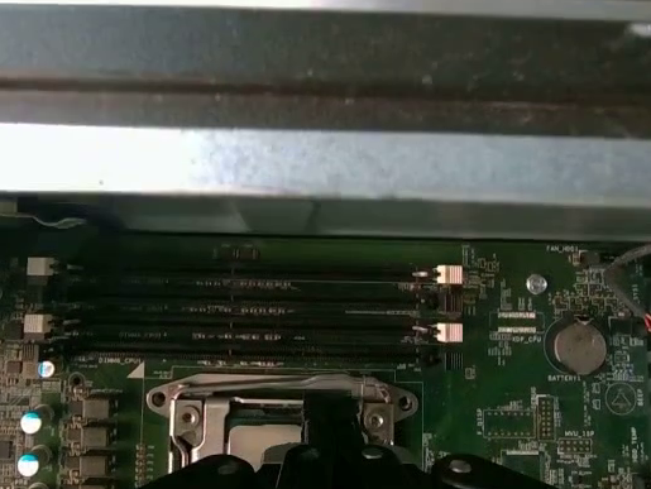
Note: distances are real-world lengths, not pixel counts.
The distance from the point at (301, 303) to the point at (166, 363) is 0.06 metres.
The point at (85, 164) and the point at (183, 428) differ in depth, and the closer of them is the point at (85, 164).
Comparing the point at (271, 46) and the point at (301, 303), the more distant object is the point at (301, 303).
